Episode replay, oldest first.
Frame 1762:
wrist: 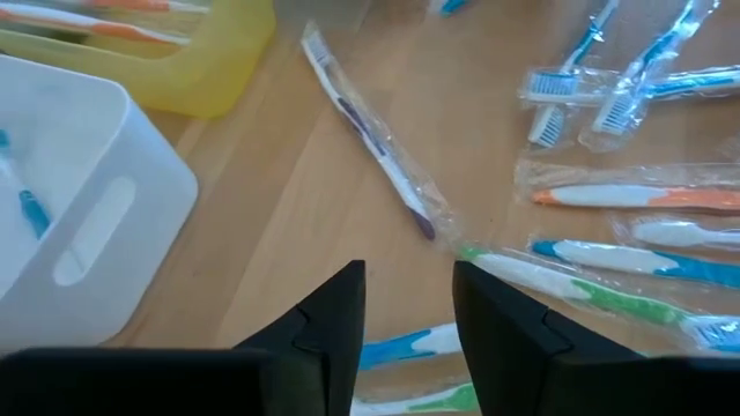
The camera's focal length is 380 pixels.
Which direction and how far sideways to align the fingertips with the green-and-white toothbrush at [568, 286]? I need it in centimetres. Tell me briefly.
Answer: Approximately 9.2 cm to the right.
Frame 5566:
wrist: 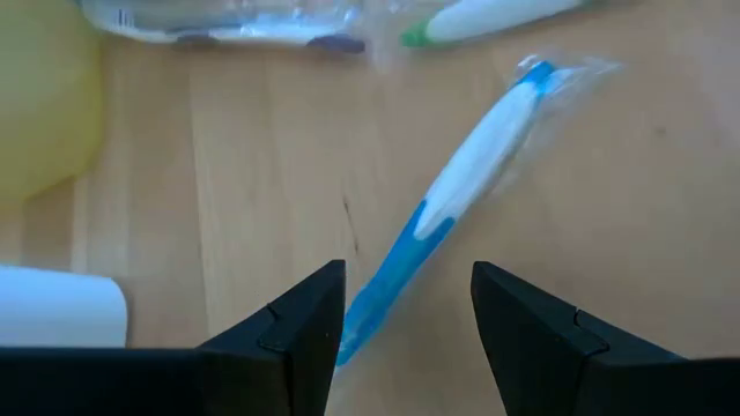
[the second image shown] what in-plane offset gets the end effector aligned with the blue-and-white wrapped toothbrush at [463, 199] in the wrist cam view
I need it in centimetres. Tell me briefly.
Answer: Shift it 1.8 cm to the right and 1.9 cm up.
